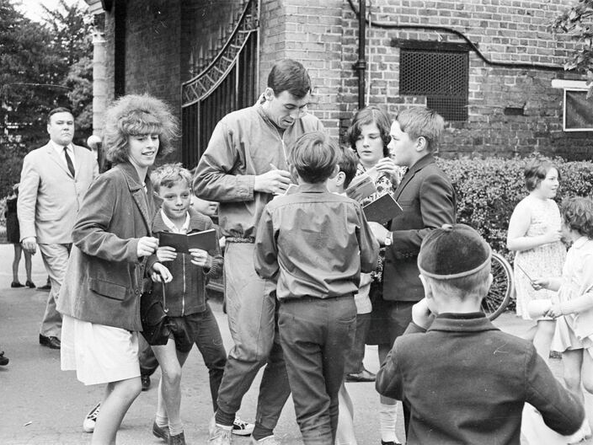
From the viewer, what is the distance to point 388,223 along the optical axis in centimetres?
487

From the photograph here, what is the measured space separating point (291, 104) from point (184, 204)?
3.17ft

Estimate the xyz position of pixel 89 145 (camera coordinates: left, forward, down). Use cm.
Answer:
(281, 1178, -105)

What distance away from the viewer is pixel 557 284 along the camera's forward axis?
477cm

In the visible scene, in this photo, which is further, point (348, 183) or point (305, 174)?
point (348, 183)

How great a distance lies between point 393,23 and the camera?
377 inches

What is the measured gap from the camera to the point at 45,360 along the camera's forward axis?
24.2 ft

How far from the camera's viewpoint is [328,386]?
4341mm

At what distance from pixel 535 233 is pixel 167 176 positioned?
10.7ft

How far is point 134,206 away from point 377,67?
218 inches

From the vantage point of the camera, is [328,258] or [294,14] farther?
[294,14]

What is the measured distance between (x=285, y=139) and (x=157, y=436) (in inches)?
77.5

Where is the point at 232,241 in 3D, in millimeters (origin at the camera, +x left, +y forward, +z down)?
(360, 4915, 107)

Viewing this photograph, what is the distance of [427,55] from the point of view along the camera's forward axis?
9.85m

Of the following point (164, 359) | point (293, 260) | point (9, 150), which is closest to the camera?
point (293, 260)

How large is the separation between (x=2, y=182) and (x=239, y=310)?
30701 millimetres

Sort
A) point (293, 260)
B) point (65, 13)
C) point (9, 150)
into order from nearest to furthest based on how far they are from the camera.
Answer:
point (293, 260) → point (9, 150) → point (65, 13)

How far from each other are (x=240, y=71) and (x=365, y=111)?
497 centimetres

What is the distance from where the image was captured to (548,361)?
23.7 ft

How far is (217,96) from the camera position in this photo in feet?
35.0

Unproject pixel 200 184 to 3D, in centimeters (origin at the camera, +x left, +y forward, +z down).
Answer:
(54, 486, -21)

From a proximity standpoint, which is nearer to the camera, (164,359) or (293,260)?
(293,260)

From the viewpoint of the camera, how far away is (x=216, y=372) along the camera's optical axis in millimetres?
5242
